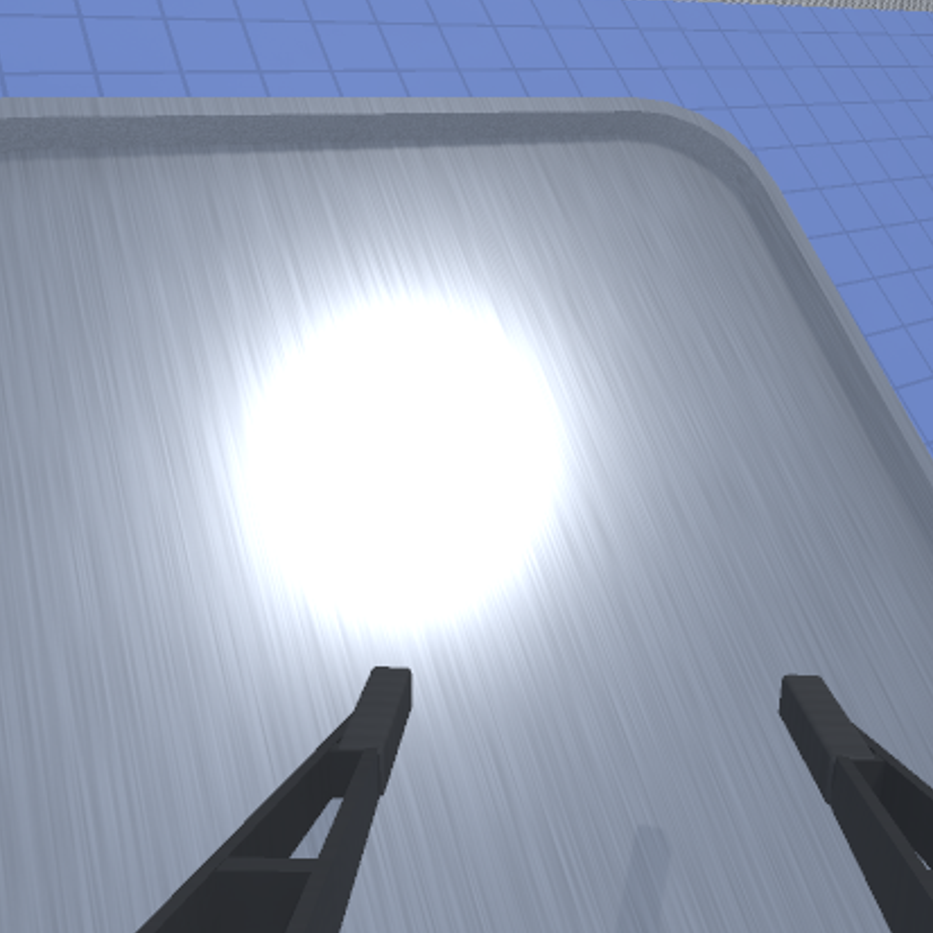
end effector move to the tray @ x=475, y=504 (L/R, U/D, F/B) (cm): left 3, up 2 and forward 6
left-right and up-down from the gripper axis to the point at x=396, y=177 (cm): left 5 and up 10
end effector tip to the point at x=416, y=236 distance (cm): 14
